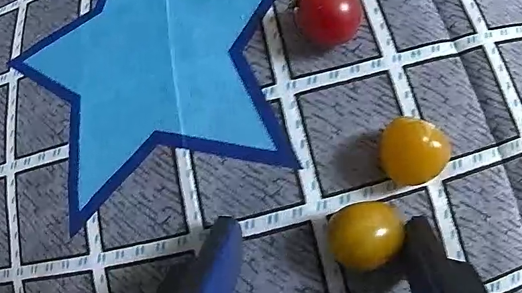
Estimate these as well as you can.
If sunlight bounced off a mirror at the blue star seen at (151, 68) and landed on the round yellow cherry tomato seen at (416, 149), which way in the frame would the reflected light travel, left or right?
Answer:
Right.
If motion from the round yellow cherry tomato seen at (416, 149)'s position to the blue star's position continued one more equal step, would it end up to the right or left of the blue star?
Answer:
Left.
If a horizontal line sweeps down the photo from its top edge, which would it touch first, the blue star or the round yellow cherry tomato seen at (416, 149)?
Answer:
The blue star.
